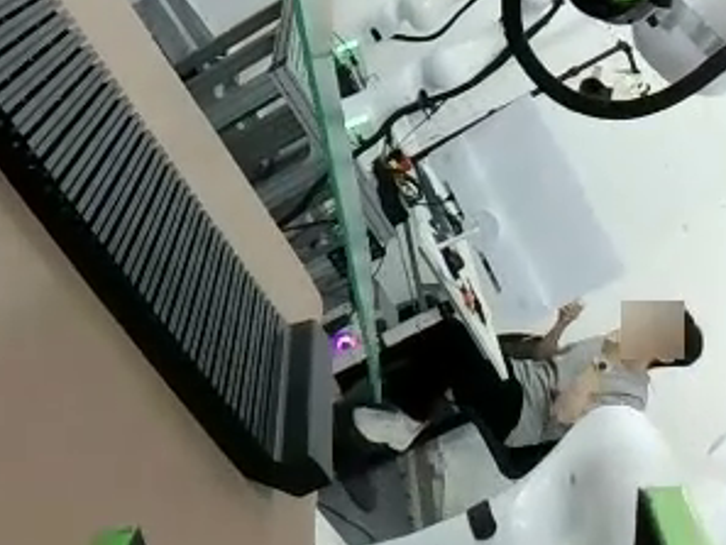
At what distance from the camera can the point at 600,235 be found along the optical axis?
251.5 centimetres

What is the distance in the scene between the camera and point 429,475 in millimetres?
4269

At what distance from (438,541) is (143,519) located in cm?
48.2

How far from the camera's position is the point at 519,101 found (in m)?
2.57

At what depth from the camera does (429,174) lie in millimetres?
2775

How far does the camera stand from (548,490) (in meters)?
0.86

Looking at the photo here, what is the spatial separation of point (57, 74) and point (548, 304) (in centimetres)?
214.2

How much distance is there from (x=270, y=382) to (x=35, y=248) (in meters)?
0.23

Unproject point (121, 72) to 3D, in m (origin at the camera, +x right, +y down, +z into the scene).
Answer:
(-0.198, -0.166, 0.700)

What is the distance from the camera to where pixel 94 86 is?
596mm

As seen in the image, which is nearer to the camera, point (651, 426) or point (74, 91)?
point (74, 91)

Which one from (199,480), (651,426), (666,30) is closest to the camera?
(199,480)

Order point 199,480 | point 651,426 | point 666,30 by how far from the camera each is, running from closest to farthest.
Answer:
point 199,480 < point 666,30 < point 651,426

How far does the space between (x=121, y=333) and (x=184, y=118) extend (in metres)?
0.34

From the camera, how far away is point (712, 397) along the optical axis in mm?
3583

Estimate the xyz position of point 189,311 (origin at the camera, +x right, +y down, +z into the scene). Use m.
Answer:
(-0.113, 0.026, 0.574)

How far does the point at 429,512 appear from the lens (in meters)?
4.06

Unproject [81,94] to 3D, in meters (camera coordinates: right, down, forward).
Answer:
(-0.191, -0.122, 0.576)

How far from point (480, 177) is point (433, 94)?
0.28 meters

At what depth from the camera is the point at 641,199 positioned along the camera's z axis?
4.64 metres

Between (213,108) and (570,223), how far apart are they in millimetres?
1099

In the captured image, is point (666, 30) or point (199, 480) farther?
point (666, 30)
